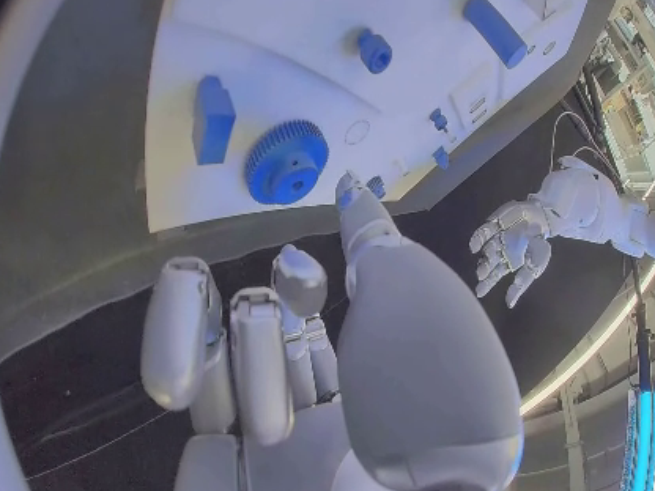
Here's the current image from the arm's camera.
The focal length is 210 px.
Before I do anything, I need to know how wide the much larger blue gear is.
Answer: About 5.7 centimetres across.
